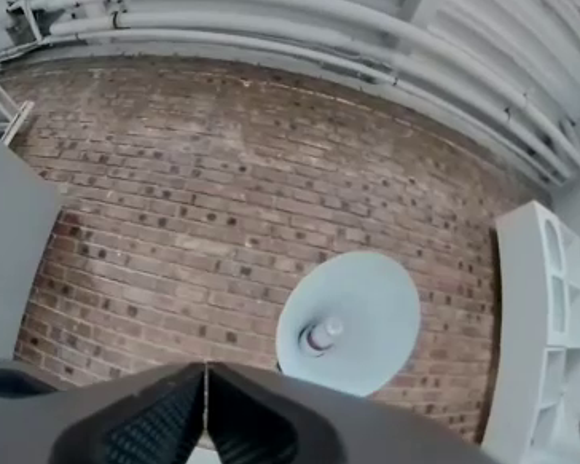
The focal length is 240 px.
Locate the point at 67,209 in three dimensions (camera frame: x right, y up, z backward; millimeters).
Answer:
(-889, 103, -699)

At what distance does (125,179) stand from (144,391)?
3.318ft

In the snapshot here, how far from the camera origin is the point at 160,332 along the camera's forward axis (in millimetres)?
693

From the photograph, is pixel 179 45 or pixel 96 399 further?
pixel 179 45

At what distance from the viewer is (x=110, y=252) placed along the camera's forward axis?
71.4cm

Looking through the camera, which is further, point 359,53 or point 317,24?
point 359,53

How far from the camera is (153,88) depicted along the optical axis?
1.007 metres

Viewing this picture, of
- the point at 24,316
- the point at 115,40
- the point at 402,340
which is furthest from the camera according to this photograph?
the point at 115,40

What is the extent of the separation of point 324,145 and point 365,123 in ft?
1.106

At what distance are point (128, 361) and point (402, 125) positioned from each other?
176.6cm

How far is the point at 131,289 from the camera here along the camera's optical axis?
70.2 cm

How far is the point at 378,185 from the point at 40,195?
4.556ft

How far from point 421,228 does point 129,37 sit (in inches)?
71.22

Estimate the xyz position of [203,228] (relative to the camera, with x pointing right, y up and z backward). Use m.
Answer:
(-0.318, 0.013, -0.849)

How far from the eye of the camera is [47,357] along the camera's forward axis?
51.4cm

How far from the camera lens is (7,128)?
0.610 meters

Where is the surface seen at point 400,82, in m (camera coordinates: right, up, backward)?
(0.670, 0.823, -1.279)

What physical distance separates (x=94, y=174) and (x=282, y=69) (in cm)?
117.6

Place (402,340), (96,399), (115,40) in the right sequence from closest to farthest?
(96,399) < (402,340) < (115,40)

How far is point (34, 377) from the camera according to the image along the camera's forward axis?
10.5cm

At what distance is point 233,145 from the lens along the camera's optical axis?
3.292 ft

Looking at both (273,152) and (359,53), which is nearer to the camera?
(273,152)

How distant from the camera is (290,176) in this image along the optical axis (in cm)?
103.2
